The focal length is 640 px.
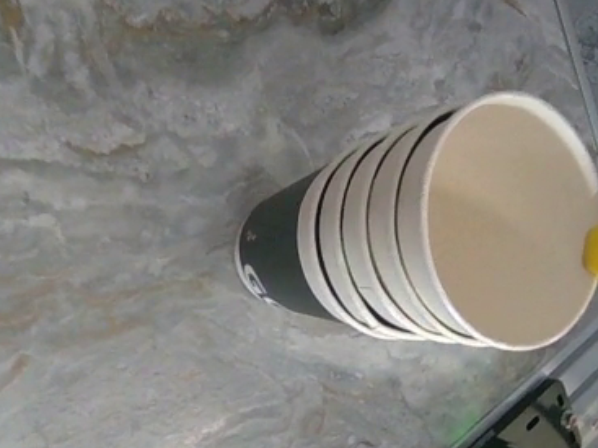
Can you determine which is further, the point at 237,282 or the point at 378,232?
the point at 237,282

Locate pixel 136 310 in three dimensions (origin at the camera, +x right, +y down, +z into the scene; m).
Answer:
(-0.084, 0.045, 0.327)

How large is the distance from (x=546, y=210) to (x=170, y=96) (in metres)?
0.200

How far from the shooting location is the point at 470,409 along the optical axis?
449 millimetres

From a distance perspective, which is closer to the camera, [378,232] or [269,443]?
[378,232]

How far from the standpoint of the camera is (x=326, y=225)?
0.253 m

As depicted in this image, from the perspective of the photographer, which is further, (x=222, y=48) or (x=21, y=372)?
(x=222, y=48)

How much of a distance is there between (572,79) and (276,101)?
0.917 feet

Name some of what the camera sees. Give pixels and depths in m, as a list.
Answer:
- bench (8, 140): 0.301 m

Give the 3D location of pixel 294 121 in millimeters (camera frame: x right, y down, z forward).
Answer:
(-3, -60, 384)

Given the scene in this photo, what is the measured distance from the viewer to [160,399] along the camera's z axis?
331 mm

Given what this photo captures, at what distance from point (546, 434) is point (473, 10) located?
0.319 meters

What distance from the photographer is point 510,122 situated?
9.31 inches

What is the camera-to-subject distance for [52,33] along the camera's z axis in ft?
1.033

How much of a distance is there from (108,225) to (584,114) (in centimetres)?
40.1

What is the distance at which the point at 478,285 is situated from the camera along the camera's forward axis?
0.246 meters

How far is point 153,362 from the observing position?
13.01 inches

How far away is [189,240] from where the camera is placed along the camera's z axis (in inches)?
13.60
